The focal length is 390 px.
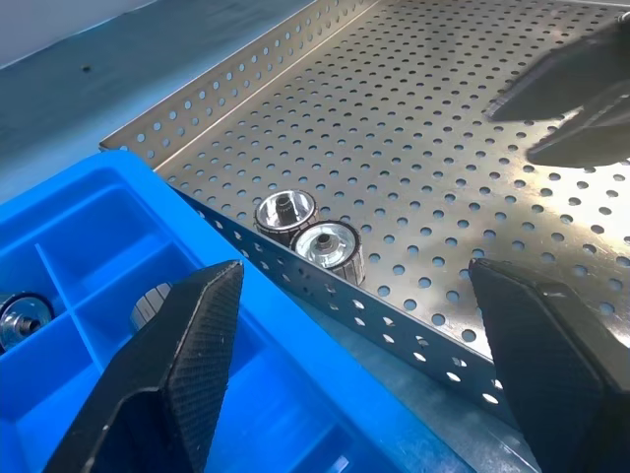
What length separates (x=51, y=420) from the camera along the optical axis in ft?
0.543

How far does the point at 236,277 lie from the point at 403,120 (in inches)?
8.74

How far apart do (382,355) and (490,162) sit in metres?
0.144

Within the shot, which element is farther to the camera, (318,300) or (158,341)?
(318,300)

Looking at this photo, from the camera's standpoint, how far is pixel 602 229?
0.641 ft

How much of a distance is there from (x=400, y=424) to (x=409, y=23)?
15.37 inches

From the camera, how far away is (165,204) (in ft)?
0.552

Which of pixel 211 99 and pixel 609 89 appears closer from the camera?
pixel 609 89

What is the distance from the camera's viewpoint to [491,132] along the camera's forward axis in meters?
0.256

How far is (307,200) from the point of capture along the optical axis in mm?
205

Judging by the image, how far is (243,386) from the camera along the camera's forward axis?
165 mm

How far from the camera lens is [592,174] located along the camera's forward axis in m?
0.219

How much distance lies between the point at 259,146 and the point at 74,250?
142 millimetres

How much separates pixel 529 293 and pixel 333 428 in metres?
0.074

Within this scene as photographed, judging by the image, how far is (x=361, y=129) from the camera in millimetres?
281

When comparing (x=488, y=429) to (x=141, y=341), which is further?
(x=488, y=429)

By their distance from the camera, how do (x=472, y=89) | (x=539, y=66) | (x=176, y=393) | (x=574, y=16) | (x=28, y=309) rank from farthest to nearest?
(x=574, y=16), (x=472, y=89), (x=28, y=309), (x=539, y=66), (x=176, y=393)

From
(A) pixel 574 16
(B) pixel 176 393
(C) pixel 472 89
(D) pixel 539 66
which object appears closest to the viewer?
(B) pixel 176 393

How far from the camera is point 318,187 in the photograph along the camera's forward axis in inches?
9.87

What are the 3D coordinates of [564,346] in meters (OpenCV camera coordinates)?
(0.043, 0.018, 0.065)

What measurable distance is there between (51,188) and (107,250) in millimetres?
43

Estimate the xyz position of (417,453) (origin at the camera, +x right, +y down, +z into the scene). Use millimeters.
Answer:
(26, 53, 94)

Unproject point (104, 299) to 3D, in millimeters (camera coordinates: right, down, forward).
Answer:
(-92, 26, 168)
